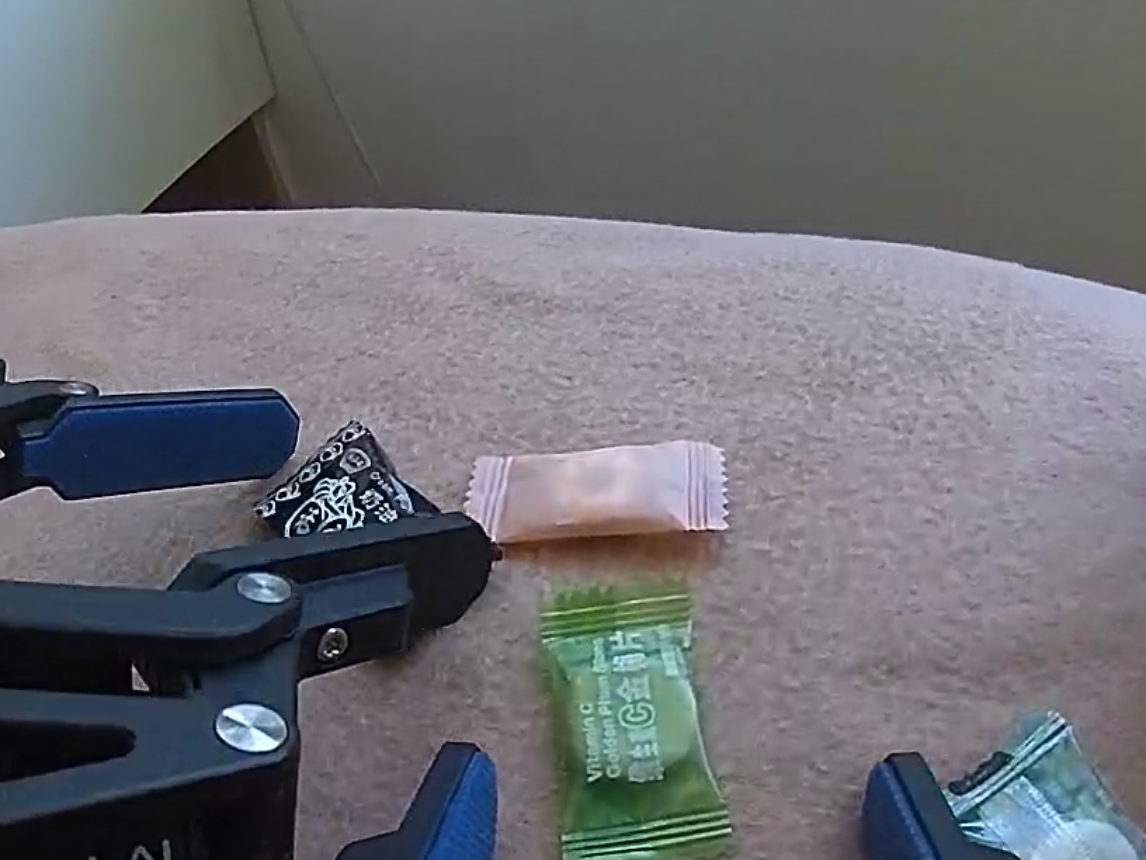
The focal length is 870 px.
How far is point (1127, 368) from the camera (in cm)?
17.2
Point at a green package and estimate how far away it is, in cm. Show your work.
Position in the image: (646, 800)
Opposite edges: (553, 734), (698, 718)
Apparent size = √((698 − 553)² + (734 − 718)²) = 146 px
Physical size ≈ 2.2 cm
Distance = focal length × physical size ÷ apparent size = 870 × 2.2 ÷ 146 = 13.1 cm
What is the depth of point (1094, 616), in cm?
13.7
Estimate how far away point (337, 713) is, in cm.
13.7
